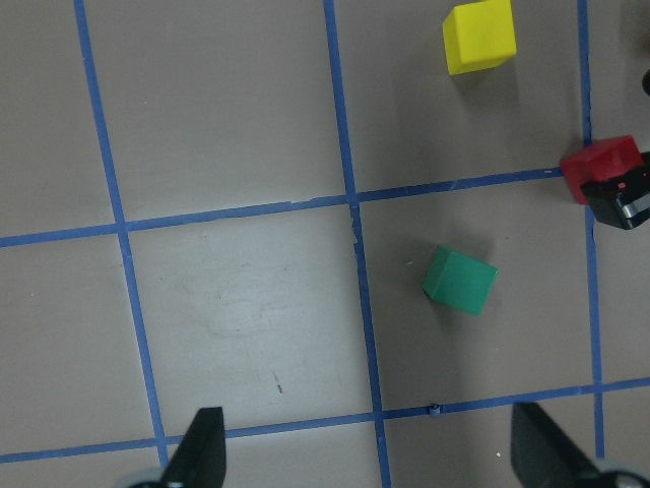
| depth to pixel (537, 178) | 47.8 centimeters |
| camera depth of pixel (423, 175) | 47.7 centimeters |
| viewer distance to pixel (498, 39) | 41.2 centimeters |
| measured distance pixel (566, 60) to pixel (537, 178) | 11.7 centimeters |
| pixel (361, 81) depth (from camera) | 46.4 centimeters |
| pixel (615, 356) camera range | 50.6 centimeters |
